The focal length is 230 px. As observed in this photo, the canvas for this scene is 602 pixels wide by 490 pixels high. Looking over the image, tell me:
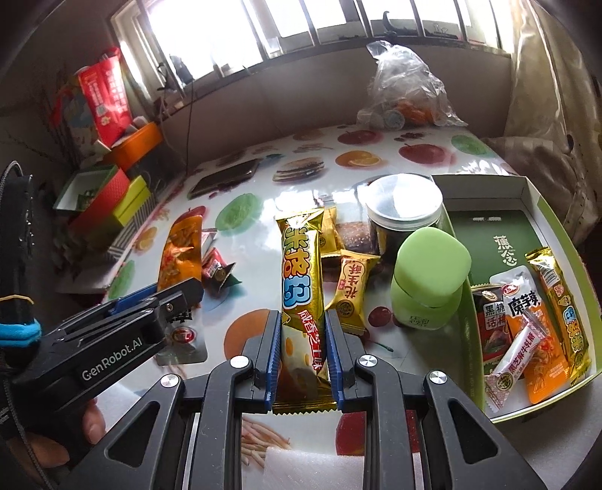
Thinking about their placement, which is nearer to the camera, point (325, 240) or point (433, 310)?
point (433, 310)

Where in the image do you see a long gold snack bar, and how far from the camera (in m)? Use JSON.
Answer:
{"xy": [301, 271], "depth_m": 0.125}

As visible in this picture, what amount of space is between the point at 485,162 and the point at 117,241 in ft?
2.506

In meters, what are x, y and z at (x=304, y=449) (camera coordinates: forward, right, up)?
(0.126, 0.004, -0.140)

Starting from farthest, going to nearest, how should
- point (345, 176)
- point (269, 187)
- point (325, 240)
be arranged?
point (269, 187) > point (345, 176) > point (325, 240)

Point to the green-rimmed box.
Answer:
(500, 184)

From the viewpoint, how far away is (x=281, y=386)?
96mm

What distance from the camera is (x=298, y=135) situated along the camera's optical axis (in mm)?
530

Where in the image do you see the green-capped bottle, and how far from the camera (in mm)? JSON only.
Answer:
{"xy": [429, 279], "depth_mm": 121}

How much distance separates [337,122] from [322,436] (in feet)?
2.060

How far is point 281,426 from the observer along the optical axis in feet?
0.467

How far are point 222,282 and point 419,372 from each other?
21.2cm

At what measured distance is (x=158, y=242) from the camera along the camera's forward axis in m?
0.385

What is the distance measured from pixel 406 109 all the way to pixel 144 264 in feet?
1.964

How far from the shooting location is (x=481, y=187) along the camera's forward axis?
8.05 inches

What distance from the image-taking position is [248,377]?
0.245 ft

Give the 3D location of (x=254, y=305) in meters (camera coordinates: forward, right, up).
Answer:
(0.226, -0.045, -0.048)

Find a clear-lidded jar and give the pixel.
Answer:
[405,211]

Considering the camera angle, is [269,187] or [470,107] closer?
[269,187]

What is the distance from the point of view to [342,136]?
0.455 metres

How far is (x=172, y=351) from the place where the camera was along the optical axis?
5.50 inches
